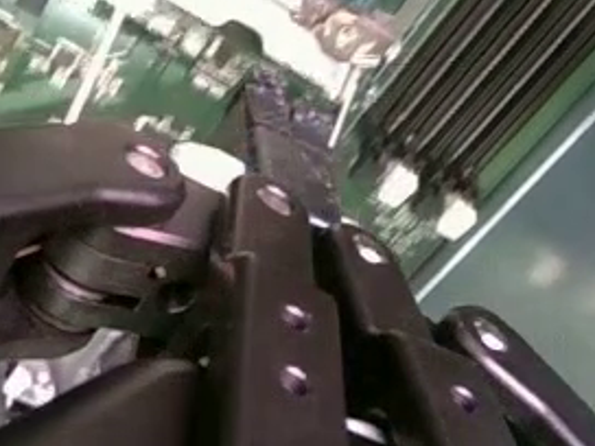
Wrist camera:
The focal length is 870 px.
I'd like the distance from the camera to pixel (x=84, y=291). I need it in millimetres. 108
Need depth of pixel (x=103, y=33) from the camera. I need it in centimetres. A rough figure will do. 22
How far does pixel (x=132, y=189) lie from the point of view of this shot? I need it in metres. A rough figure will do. 0.11
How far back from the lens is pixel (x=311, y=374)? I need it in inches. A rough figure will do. 3
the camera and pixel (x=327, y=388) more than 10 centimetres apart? nope
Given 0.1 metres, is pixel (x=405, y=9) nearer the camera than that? nope
